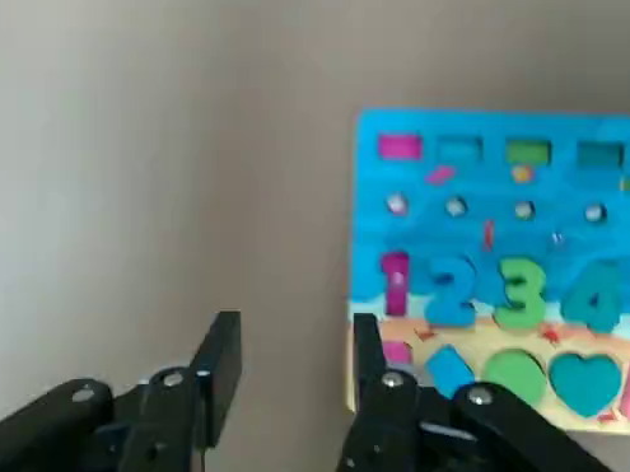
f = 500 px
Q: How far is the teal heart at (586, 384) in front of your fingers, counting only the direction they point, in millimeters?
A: 113mm
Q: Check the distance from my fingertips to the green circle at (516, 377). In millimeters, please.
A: 181mm
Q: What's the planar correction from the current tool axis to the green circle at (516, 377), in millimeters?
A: right 115mm / down 78mm
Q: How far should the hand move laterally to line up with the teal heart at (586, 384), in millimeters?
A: right 154mm
